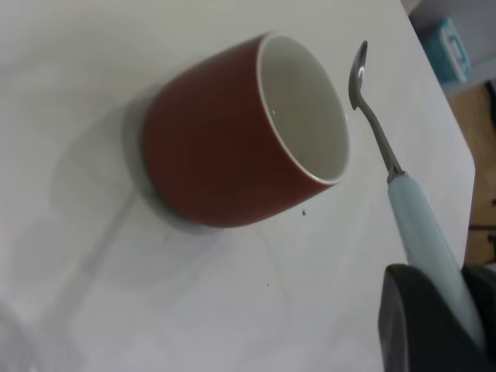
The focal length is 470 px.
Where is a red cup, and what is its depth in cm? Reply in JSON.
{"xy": [245, 133], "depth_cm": 21.9}
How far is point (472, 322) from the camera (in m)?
0.095
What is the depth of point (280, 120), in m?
0.280
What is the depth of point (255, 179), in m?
0.229
